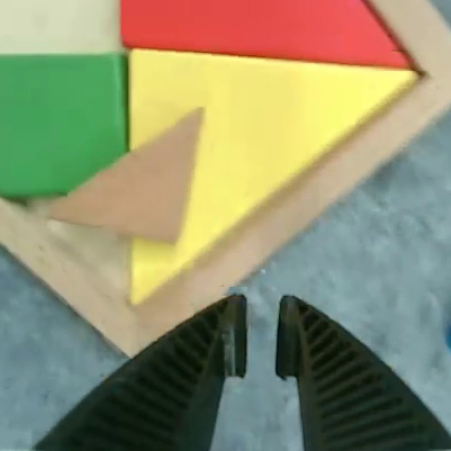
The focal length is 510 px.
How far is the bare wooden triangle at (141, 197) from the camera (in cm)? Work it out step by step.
True size ≈ 2.3 cm
Endpoints: (119, 159), (168, 242)
Size in the image = sqrt((168 - 119)^2 + (242 - 159)^2) = 96 px
Depth = focal length * true size / size in the image = 510 * 2.3 / 96 = 12.2 cm
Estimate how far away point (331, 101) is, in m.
0.123
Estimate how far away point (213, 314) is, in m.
0.113
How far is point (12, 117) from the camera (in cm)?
12.3
